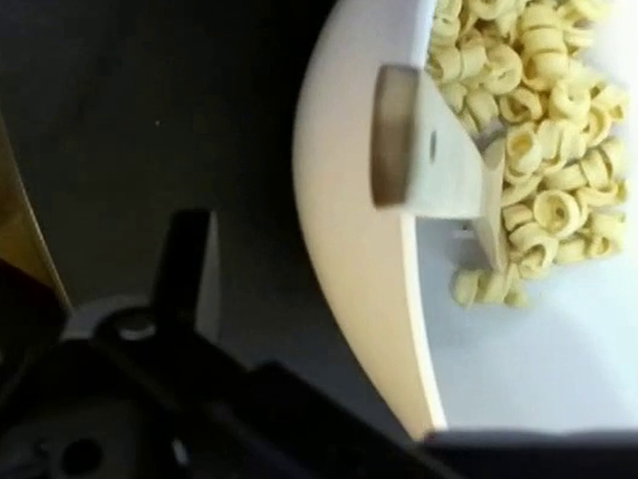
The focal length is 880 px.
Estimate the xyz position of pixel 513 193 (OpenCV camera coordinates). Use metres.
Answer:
(0.085, -0.021, 0.389)

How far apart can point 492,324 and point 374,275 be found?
0.18 meters

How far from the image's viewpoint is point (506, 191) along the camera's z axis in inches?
15.29

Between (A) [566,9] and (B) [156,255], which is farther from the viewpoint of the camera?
(A) [566,9]

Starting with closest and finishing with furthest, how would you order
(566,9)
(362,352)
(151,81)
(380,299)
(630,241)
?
1. (380,299)
2. (362,352)
3. (151,81)
4. (566,9)
5. (630,241)

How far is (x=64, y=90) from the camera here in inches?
12.27

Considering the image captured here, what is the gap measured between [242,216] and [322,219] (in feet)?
0.29

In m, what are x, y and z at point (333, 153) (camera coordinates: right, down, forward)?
(0.004, -0.026, 0.259)

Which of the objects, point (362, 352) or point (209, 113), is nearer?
point (362, 352)

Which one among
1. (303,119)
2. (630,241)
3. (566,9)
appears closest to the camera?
(303,119)

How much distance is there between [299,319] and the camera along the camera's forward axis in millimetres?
379

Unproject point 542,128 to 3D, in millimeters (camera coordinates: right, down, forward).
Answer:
(97, -49, 384)

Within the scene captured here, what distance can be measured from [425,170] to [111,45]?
7.81 inches

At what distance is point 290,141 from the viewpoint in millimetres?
364

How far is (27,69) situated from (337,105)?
11.8 cm

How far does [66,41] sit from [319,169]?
10.8 centimetres

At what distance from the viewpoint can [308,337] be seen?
38.3 centimetres

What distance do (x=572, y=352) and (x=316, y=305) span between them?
0.12 meters

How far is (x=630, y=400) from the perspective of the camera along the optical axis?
395 mm

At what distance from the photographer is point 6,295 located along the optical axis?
0.59 meters

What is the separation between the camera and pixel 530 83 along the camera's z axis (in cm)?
38.5

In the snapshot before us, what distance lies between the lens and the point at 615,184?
0.41 metres

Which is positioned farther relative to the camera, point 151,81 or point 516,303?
point 516,303
